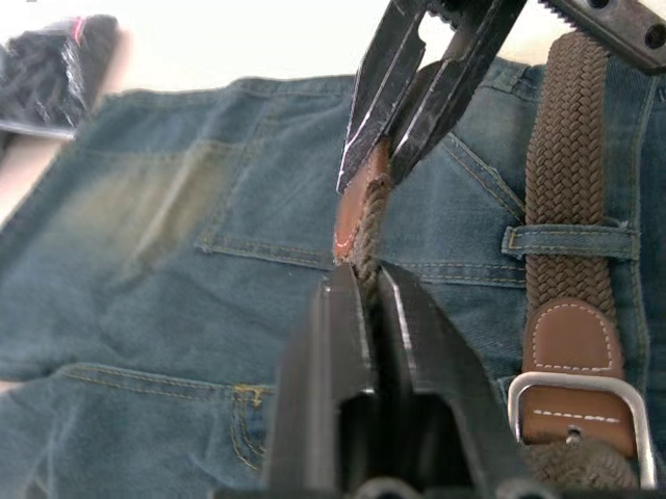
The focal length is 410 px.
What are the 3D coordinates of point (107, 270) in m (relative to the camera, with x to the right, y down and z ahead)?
(-0.161, 0.016, 0.294)

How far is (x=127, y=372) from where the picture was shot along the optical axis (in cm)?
23.4

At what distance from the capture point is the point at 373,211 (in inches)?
3.59

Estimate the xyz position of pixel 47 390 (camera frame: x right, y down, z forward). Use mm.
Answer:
(-174, 87, 249)

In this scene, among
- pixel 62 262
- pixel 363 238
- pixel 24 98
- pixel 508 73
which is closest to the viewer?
pixel 363 238

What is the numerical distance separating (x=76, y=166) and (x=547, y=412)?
0.395 m

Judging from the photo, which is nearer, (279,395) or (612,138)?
(279,395)

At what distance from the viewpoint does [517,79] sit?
9.82 inches

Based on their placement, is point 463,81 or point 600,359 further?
point 600,359

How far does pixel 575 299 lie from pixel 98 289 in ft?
0.951

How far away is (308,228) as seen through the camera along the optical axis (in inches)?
9.86

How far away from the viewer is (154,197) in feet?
1.040

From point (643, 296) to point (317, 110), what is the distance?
0.230 meters

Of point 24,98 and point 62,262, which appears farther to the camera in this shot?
point 24,98

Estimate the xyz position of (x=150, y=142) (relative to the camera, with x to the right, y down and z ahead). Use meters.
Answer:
(-0.157, -0.091, 0.354)

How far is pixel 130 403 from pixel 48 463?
5.3cm

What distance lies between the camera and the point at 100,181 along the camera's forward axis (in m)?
0.349

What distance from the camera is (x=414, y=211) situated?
233 millimetres

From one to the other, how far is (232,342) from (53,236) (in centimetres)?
21.1

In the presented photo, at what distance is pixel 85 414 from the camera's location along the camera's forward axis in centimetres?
23.0

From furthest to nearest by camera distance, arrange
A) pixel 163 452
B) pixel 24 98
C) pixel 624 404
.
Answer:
pixel 24 98 > pixel 163 452 > pixel 624 404

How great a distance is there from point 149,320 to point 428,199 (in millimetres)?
181

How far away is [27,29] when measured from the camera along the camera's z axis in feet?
1.439
